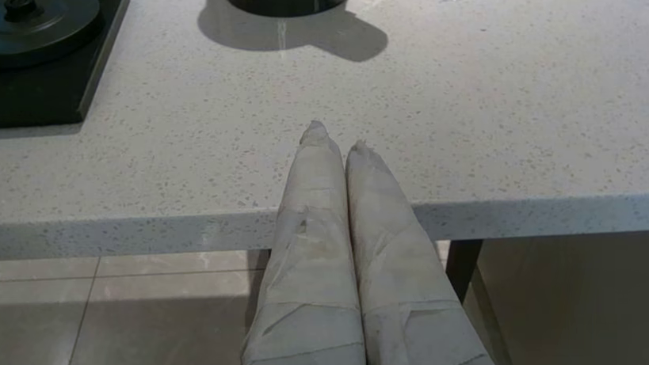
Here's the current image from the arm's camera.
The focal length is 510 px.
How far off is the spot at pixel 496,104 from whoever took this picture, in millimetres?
404 mm.
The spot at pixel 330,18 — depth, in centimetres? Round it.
51 cm.
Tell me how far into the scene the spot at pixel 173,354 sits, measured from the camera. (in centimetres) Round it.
112 cm.
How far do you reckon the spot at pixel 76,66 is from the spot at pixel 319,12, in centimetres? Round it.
24 cm.
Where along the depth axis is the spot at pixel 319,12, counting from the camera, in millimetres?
518 mm.
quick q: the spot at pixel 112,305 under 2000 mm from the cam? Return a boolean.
True
